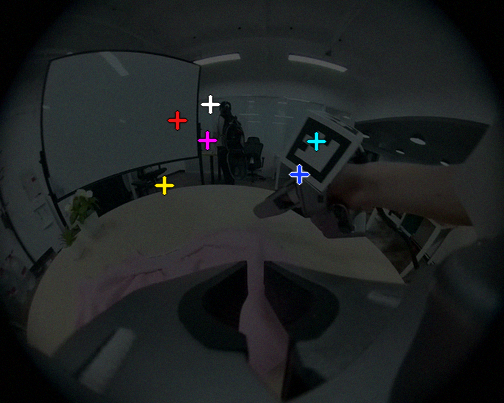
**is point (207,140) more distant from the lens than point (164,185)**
yes

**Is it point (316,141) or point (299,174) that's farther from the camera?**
point (299,174)

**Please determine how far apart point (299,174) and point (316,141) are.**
about 0.038m

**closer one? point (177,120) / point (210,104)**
point (177,120)

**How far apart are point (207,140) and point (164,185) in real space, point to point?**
about 1.851m

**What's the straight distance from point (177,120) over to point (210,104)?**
about 3.113m

